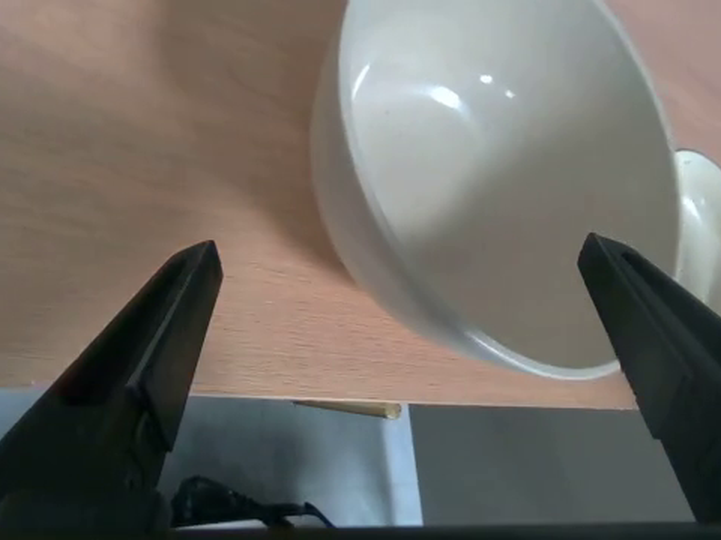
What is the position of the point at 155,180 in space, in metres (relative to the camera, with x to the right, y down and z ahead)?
(-0.058, -0.025, 0.138)

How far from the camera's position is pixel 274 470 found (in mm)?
924

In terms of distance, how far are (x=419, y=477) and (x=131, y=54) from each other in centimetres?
93.9

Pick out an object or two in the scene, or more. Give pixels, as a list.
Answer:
- deep ribbed bowl (496, 180)

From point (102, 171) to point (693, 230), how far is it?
323mm

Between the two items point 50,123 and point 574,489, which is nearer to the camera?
point 50,123

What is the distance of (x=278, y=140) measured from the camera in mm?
159

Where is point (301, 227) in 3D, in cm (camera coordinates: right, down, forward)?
(-1.9, -1.4, 15.9)

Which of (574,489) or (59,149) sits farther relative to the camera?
(574,489)

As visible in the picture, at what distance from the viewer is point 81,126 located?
5.17 inches

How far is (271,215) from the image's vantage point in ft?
0.506

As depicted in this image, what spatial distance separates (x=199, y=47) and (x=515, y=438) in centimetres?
71.8

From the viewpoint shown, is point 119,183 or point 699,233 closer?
point 119,183

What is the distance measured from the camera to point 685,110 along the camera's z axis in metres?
0.325

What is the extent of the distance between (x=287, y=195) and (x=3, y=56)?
8.1 centimetres

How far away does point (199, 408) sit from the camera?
0.878 m

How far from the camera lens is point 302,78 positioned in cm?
16.7

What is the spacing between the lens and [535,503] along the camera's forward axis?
0.696m
